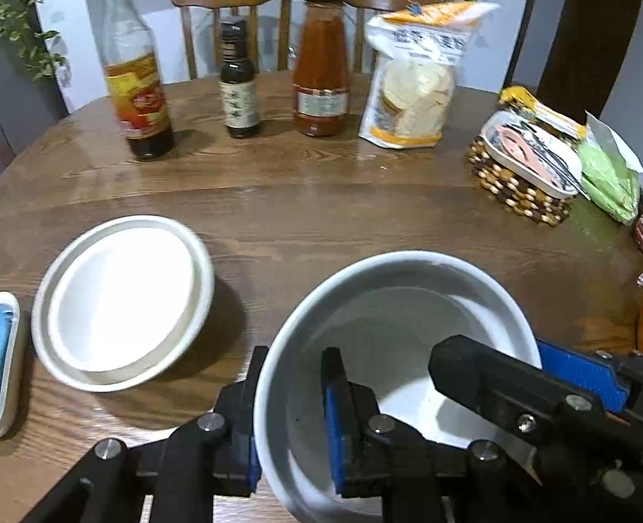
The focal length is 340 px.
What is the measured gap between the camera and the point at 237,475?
64 millimetres

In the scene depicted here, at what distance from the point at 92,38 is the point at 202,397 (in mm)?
1375

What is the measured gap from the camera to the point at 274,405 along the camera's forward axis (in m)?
0.077

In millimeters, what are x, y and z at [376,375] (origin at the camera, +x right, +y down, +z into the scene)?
(22, 43, 124)

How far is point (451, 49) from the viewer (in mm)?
326

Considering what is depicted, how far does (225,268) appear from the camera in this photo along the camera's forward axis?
0.287 metres

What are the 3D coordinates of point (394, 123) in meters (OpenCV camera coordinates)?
(0.088, -0.165, 0.379)

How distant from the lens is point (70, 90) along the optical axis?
0.990m

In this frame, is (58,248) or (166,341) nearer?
(166,341)

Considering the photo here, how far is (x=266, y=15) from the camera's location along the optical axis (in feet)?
3.343

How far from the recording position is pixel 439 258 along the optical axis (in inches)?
3.53

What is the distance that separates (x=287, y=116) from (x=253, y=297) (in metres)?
0.296

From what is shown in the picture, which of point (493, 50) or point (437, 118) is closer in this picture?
point (437, 118)

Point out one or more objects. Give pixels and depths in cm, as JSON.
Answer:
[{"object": "stacked white plates", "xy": [122, 300], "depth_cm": 20.4}, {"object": "white bowl", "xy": [405, 317], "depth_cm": 11.1}, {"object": "round wooden table", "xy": [330, 220], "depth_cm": 32.9}]

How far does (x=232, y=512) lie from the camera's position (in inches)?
6.66

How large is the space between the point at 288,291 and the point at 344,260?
0.190ft

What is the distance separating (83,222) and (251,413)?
0.350 metres

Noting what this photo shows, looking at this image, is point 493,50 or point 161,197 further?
point 493,50
